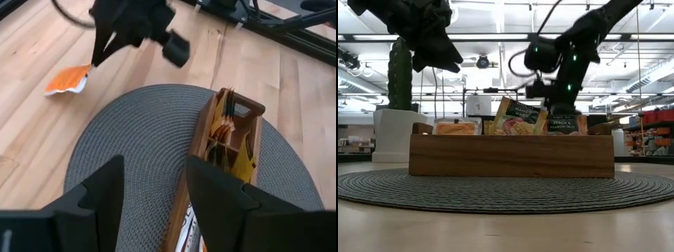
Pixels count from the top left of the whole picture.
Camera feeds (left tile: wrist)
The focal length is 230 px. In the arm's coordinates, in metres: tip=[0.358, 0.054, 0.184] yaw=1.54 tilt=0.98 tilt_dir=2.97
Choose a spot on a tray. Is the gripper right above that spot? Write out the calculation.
Tray: at (219, 138)
Where the gripper would land: (111, 237)
Gap right in the picture ≈ 0.127 m
Gap up in the picture ≈ 0.111 m
Picture right, in the arm's axes = (cos(yaw), sin(yaw)) = (cos(1.54), sin(1.54)) = (0.031, 1.000)
Picture up, in the arm's axes = (-sin(yaw), cos(yaw)) = (-1.000, 0.031)
Move = gap right × picture right + gap up × picture up = 0.127 × (0.031, 1.000) + 0.111 × (-1.000, 0.031) = (-0.107, 0.130) m
New position = tip + move = (0.358, 0.054) + (-0.107, 0.130) = (0.251, 0.184) m
Distance to move = √((-0.107)² + 0.130²) = 0.168 m
Lined up (within 0.02 m)? 0.168 ≥ 0.02, so no
